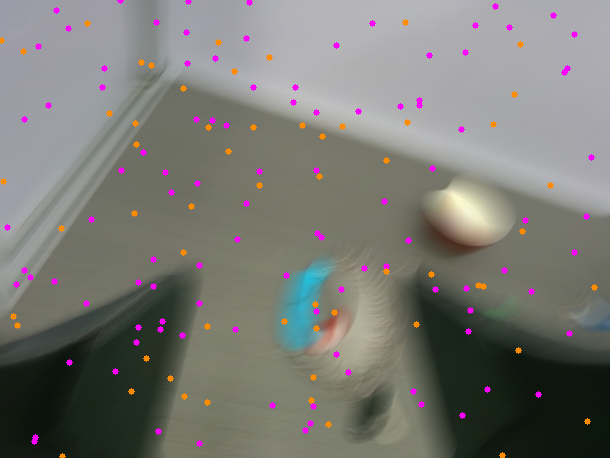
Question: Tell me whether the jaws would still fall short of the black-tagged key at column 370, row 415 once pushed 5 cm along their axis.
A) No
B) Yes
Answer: A)

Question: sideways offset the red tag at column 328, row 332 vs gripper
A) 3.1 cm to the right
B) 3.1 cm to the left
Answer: A)

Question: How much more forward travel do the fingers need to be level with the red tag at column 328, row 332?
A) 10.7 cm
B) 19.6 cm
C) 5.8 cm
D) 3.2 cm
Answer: A)

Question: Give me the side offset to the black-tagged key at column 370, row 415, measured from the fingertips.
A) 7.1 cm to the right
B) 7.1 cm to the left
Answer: A)

